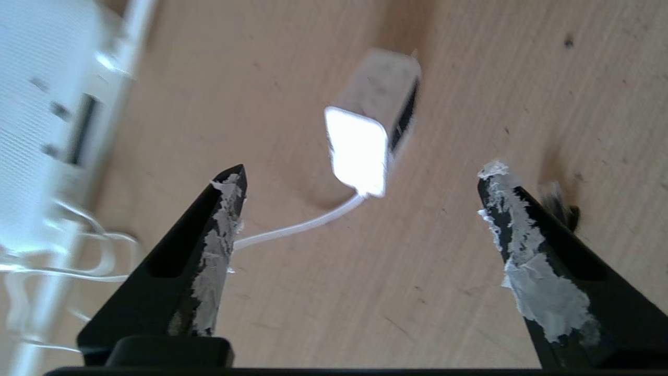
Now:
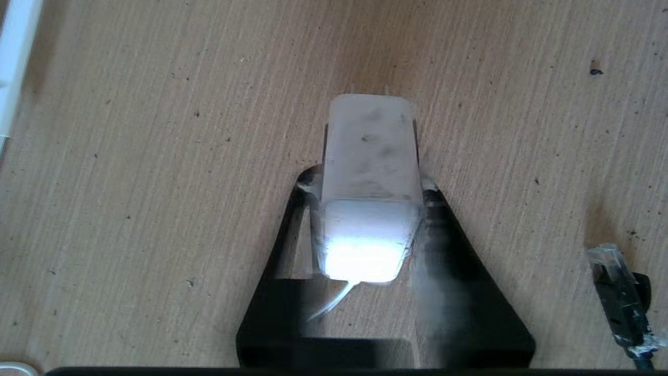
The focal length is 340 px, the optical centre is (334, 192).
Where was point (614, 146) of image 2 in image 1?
[574, 105]
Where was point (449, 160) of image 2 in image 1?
[439, 109]
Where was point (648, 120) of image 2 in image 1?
[607, 85]
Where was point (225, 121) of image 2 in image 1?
[276, 72]
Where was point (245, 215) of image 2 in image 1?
[283, 143]
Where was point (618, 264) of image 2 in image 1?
[555, 196]
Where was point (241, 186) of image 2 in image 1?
[282, 121]
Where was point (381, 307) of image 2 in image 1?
[374, 218]
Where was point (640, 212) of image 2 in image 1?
[587, 160]
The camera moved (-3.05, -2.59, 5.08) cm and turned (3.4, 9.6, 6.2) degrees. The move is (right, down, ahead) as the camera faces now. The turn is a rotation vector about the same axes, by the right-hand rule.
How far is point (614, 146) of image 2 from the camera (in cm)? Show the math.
Match in image 1: (574, 105)
Lens distortion: small
Without the rotation = (574, 105) rotated by (-3.4, -9.6, -6.2) degrees = (486, 113)
Parallax in x = 486 - 614 = -128 px
Pixels from centre = 486 - 334 = 152 px
Depth = (focal length × move right - pixels from centre × move ahead) / parallax = (340 × (-3.05) - 152 × 5.08) / (-128) = (-1037 - 772.16) / (-128) = -1809.16 / (-128) = 14.1 cm
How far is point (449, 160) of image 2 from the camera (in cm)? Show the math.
Match in image 1: (439, 109)
Lens distortion: small
Without the rotation = (439, 109) rotated by (-3.4, -9.6, -6.2) degrees = (370, 125)
Parallax in x = 370 - 449 = -79 px
Pixels from centre = 370 - 334 = 36 px
Depth = (focal length × move right - pixels from centre × move ahead) / parallax = (340 × (-3.05) - 36 × 5.08) / (-79) = (-1037 - 182.88) / (-79) = -1219.88 / (-79) = 15.4 cm
